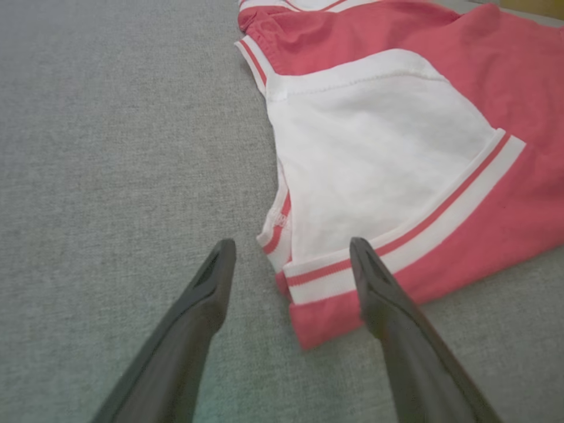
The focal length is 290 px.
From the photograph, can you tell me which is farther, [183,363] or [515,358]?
[515,358]

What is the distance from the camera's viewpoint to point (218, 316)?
0.263 feet

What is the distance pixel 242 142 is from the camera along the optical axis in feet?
0.51

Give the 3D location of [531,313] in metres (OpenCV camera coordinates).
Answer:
(0.121, 0.049, 0.129)

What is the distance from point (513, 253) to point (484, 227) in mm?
20

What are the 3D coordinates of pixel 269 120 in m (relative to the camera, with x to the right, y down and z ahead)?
(-0.007, -0.052, 0.167)

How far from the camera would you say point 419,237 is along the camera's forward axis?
0.429 feet

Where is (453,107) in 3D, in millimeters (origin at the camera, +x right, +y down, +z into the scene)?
(97, -59, 159)

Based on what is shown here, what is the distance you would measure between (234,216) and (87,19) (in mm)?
210

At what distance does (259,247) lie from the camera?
12.7 centimetres

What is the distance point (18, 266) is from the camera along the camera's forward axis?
0.366 ft

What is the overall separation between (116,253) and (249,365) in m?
0.07

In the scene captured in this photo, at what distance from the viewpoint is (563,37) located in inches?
10.86

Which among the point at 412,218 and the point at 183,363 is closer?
the point at 183,363

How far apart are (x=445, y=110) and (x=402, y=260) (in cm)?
9.4

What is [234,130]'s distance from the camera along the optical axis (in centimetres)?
16.0

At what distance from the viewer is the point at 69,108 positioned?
0.16m

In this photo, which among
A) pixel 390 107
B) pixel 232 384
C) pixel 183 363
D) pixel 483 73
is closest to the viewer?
pixel 183 363

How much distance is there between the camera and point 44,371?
96mm

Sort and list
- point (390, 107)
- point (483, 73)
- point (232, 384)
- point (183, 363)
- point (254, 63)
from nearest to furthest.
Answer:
point (183, 363) → point (232, 384) → point (390, 107) → point (254, 63) → point (483, 73)

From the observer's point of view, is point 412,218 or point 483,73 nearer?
point 412,218

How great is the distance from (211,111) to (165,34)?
92mm
